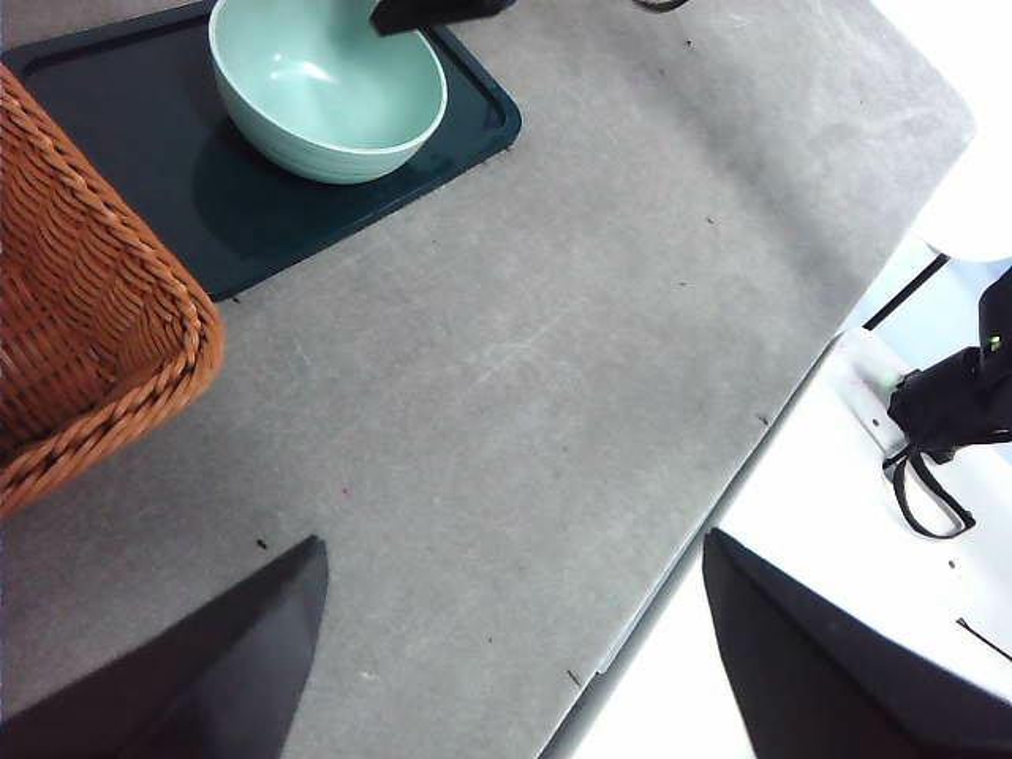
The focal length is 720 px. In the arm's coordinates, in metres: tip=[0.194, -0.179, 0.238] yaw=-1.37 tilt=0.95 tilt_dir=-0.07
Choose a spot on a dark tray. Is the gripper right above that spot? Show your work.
Dark tray: pixel (128, 87)
Where the gripper would land: (335, 710)
Gap right in the picture ≈ -0.149 m
Gap up in the picture ≈ 0.293 m
Picture right, in the arm's axes = (cos(yaw), sin(yaw)) = (cos(-1.37), sin(-1.37)) = (0.199, -0.980)
Picture up, in the arm's axes = (-sin(yaw), cos(yaw)) = (0.980, 0.199)
Move = gap right × picture right + gap up × picture up = -0.149 × (0.199, -0.980) + 0.293 × (0.980, 0.199) = (0.257, 0.204) m
Target = tip + move = (0.194, -0.179) + (0.257, 0.204) = (0.451, 0.025) m
Length of the move = √(0.257² + 0.204²) = 0.328 m
Lined up (within 0.02 m)? 0.328 ≥ 0.02, so no
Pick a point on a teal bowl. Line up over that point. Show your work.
Teal bowl: pixel (339, 101)
Where the gripper would land: (335, 710)
Gap right in the picture ≈ -0.043 m
Gap up in the picture ≈ 0.329 m
Picture right, in the arm's axes = (cos(yaw), sin(yaw)) = (cos(-1.37), sin(-1.37)) = (0.199, -0.980)
Picture up, in the arm's axes = (-sin(yaw), cos(yaw)) = (0.980, 0.199)
Move = gap right × picture right + gap up × picture up = -0.043 × (0.199, -0.980) + 0.329 × (0.980, 0.199) = (0.314, 0.108) m
Target = tip + move = (0.194, -0.179) + (0.314, 0.108) = (0.508, -0.071) m
Length of the move = √(0.314² + 0.108²) = 0.332 m
Already lined up (within 0.02 m)? 0.332 ≥ 0.02, so no
